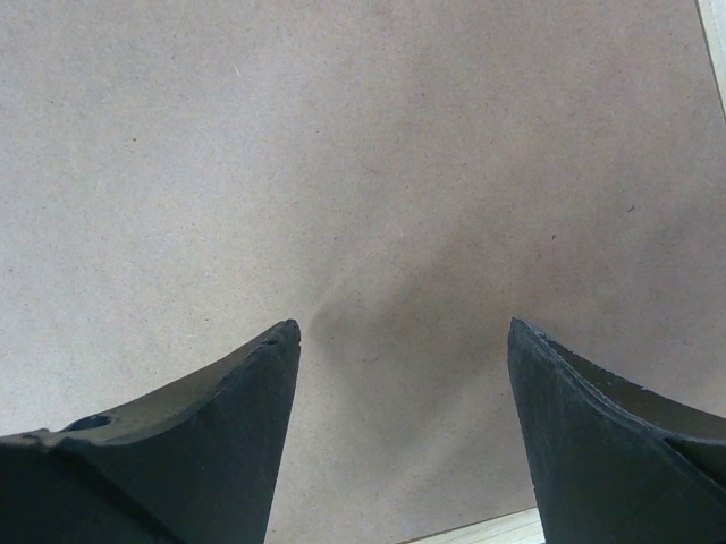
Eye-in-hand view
- Report the depth value at the backing board located at <324, 147>.
- About 15.5 centimeters
- does the camera sit more than 8 centimeters from the spot at pixel <134, 107>
Reply YES or NO.
- YES
- For this image, determine the depth of the spot at pixel <456, 518>.
- About 17.5 centimeters
- How much distance separates the camera from the spot at pixel <588, 101>?
- About 14.1 centimeters
- Estimate depth: the spot at pixel <211, 149>.
- About 16.1 centimeters
- Could you check if the spot at pixel <343, 498> is closer to the camera than 36 centimeters? Reply YES or NO.
- YES
- How far does the spot at pixel <347, 39> sit from the backing board located at <324, 147>?
- About 3.3 centimeters
